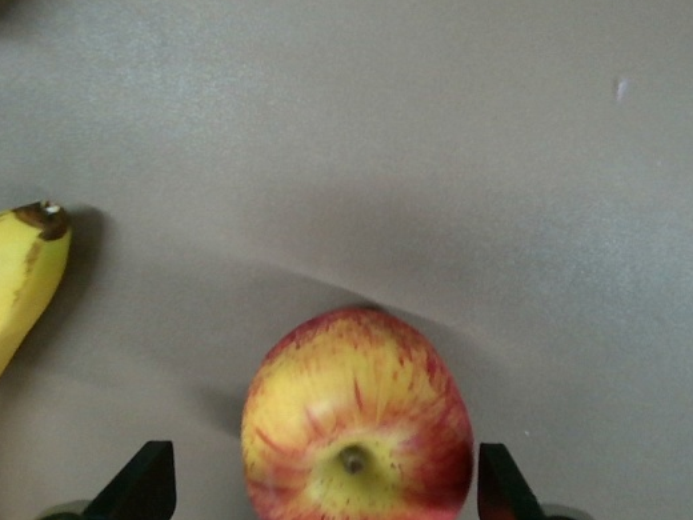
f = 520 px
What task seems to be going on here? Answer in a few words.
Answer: Picking up an apple
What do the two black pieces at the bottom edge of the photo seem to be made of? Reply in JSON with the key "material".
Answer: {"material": "plastic or rubber"}
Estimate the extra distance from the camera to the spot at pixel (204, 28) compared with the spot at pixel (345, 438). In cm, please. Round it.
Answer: 4
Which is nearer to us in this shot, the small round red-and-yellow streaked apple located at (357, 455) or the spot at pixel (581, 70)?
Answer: small round red-and-yellow streaked apple located at (357, 455)
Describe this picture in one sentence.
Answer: A red and yellow apple sits between two black gripper fingers on a plain greyish surface, with the end of a banana showing at the left edge.
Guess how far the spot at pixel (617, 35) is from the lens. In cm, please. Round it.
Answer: 18
